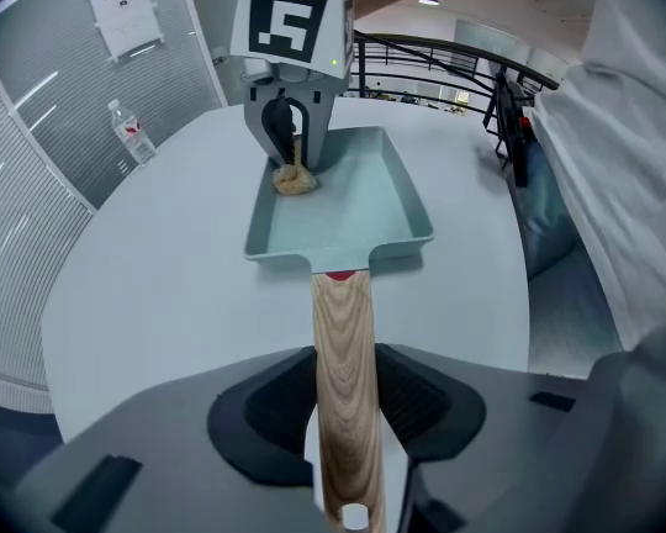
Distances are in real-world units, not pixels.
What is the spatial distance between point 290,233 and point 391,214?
0.376ft

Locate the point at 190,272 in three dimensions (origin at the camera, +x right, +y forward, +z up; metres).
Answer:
(-0.167, 0.191, -0.008)

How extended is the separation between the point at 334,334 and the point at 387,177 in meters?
0.211

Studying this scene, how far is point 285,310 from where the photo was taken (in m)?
0.161

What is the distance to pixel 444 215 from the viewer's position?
19.1cm

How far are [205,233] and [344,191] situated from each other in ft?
0.614

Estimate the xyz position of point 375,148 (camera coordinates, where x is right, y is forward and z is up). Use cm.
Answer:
(6.2, 24.1, 17.5)

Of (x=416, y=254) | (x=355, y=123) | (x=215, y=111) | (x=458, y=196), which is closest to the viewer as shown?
(x=416, y=254)

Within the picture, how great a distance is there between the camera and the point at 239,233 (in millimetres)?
207

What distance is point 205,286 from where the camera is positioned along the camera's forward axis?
0.590 feet

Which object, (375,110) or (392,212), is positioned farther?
(375,110)

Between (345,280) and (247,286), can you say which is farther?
(247,286)

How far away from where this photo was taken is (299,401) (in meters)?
0.078

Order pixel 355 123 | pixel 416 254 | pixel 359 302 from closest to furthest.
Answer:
pixel 359 302
pixel 416 254
pixel 355 123

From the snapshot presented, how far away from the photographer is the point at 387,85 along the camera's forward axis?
7.117 ft

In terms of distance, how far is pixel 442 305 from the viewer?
147mm

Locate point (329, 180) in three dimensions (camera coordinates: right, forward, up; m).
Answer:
(-0.005, 0.230, 0.113)

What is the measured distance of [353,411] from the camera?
0.085m

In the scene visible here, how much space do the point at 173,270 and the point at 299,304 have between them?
0.571 ft

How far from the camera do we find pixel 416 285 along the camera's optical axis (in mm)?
158

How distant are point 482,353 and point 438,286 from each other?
0.071 metres

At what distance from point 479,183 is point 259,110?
304 millimetres

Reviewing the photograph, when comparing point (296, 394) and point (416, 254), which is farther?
point (416, 254)
